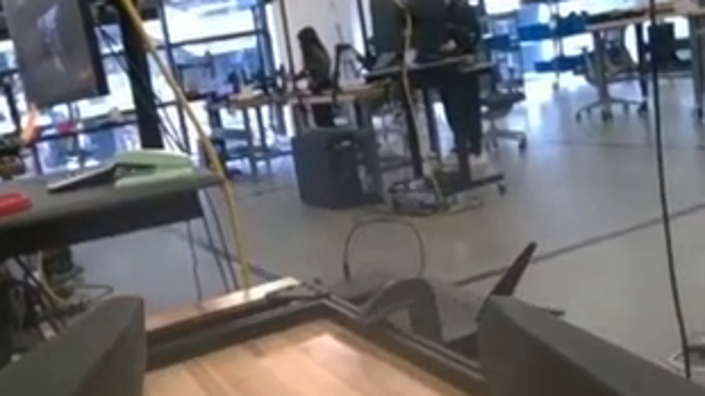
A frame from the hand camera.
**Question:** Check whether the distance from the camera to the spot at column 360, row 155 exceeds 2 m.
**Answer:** Yep.

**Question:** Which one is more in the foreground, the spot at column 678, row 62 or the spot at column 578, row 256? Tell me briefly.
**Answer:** The spot at column 578, row 256, I think.

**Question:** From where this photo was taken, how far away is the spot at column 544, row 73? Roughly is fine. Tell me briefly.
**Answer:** 5.3 m.

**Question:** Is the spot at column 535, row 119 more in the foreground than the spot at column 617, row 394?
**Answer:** Nope.

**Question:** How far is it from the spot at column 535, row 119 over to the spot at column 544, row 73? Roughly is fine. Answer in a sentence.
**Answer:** My estimate is 0.3 m.

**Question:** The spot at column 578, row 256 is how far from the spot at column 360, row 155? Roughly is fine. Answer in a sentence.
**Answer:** It's about 1.6 m.

